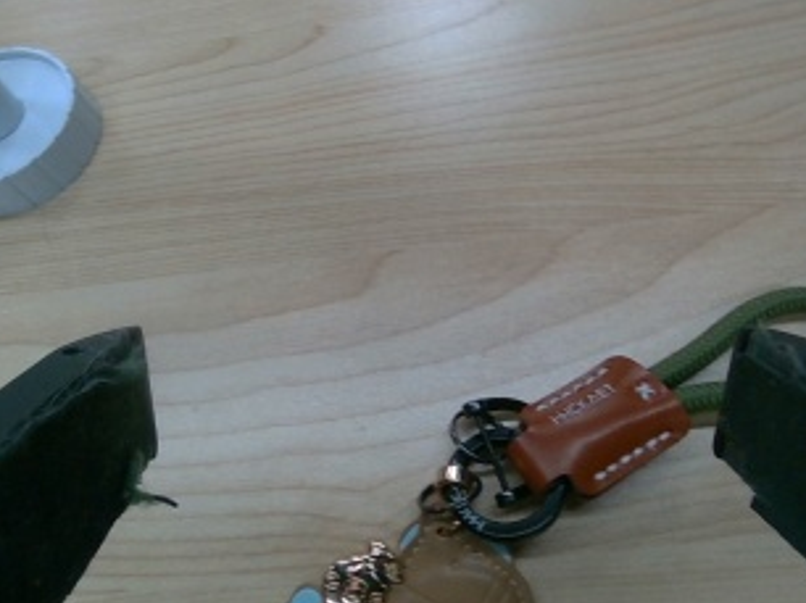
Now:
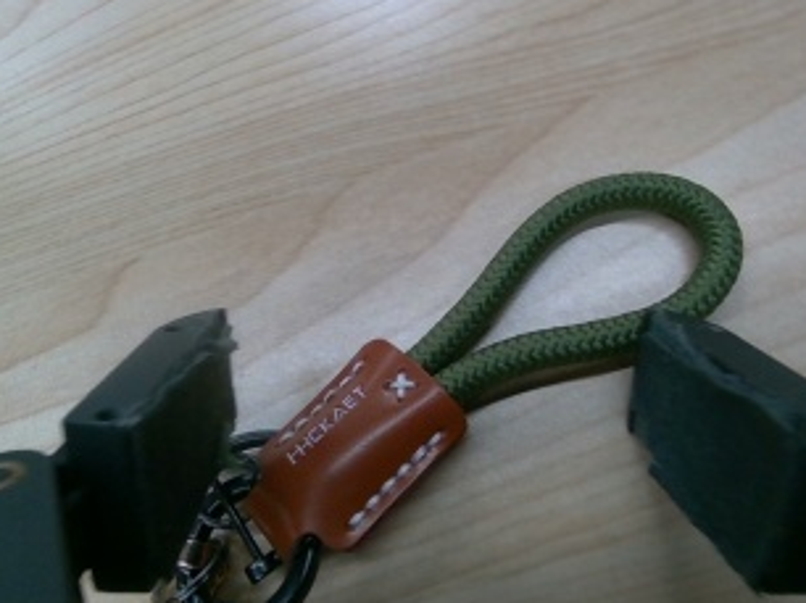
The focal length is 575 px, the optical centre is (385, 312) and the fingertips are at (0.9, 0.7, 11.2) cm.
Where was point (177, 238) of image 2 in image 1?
[435, 241]
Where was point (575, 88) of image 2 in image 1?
[762, 196]
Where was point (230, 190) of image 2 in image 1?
[481, 214]
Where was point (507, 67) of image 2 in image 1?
[710, 169]
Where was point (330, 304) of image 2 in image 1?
[559, 316]
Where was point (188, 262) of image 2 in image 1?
[443, 261]
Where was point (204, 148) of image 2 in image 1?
[461, 177]
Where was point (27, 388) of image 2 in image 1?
[297, 332]
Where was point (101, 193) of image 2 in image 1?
[370, 193]
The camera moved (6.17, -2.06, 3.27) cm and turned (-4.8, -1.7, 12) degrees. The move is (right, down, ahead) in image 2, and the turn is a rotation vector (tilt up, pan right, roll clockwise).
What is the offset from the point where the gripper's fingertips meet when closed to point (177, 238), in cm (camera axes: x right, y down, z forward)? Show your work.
In image 1: (435, 241)
Lens distortion: small
With the camera's turn undone = (435, 241) rotated by (4.8, 1.7, -12) degrees = (432, 181)
Disparity in x = 432 - 177 = 255 px
Pixels from centre = 432 - 385 = 47 px
Depth = (focal length × move right - pixels from centre × move ahead) / disparity = (575 × 6.17 - 47 × 3.27) / 255 = (3547.75 - 153.69) / 255 = 3394.06 / 255 = 13.3 cm
Right of the camera = (x - centre x) × depth / focal length = (177 - 385) × 13.3 / 575 = -4.8 cm
Down from the camera = (y - centre y) × depth / focal length = (238 - 312) × 13.3 / 575 = -1.7 cm
Offset = (right, down, depth) - fingertips = (-4.8, -1.7, 13.3) - (0.9, 0.7, 11.2) = (-5.7, -2.4, 2.1) cm
Would closing now pinch that exact spot? no
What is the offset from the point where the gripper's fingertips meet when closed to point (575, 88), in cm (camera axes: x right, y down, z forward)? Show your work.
In image 1: (762, 196)
Lens distortion: small
With the camera's turn undone = (762, 196) rotated by (4.8, 1.7, -12) degrees = (758, 60)
Disparity in x = 758 - 575 = 183 px
Pixels from centre = 758 - 385 = 373 px
Depth = (focal length × move right - pixels from centre × move ahead) / disparity = (575 × 6.17 - 373 × 3.27) / 183 = (3547.75 - 1219.71) / 183 = 2328.04 / 183 = 12.7 cm
Right of the camera = (x - centre x) × depth / focal length = (575 - 385) × 12.7 / 575 = 4.2 cm
Down from the camera = (y - centre y) × depth / focal length = (88 - 312) × 12.7 / 575 = -4.9 cm
Offset = (right, down, depth) - fingertips = (4.2, -4.9, 12.7) - (0.9, 0.7, 11.2) = (3.3, -5.6, 1.5) cm
Would closing now pinch that exact spot? no
